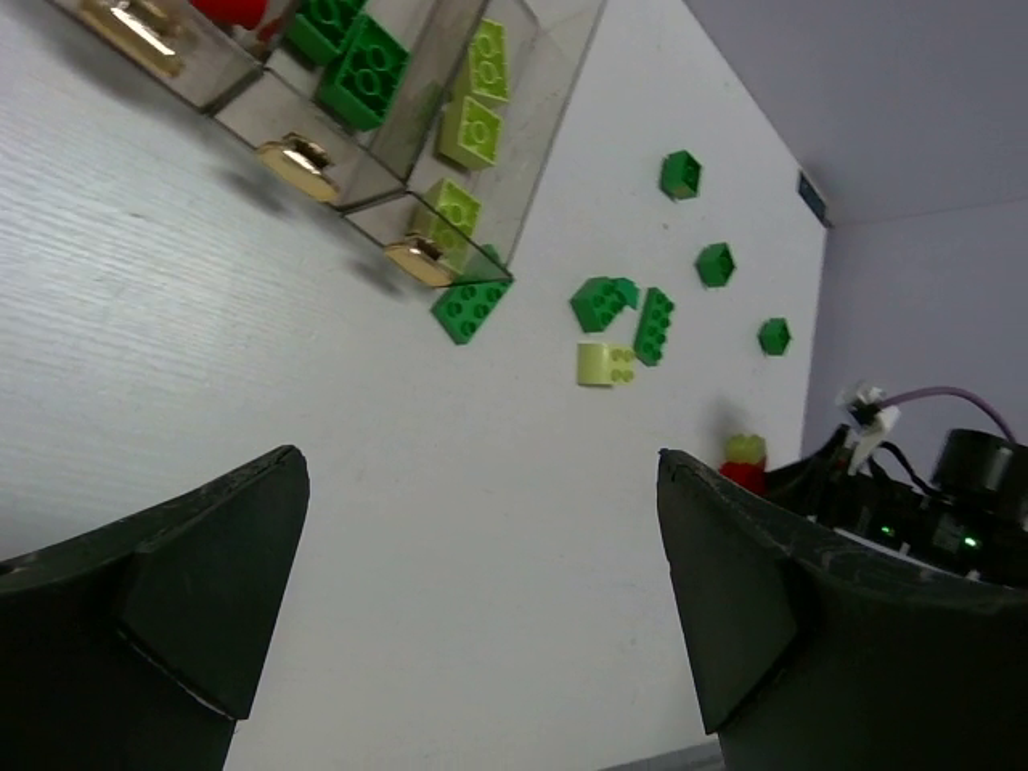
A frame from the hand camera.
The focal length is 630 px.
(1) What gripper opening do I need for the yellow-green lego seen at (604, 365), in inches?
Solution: 1.3 in
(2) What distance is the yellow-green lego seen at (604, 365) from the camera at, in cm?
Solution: 49.2 cm
